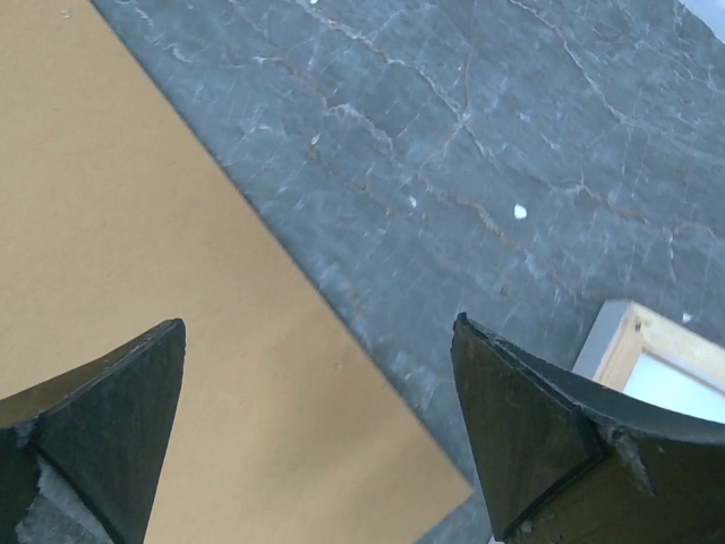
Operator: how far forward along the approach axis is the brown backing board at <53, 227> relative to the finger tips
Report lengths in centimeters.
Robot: 9.2 centimeters
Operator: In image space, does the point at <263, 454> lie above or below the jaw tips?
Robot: below
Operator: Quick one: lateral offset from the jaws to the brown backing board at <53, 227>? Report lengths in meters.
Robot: left 0.134 meters
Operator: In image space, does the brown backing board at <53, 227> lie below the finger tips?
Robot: no
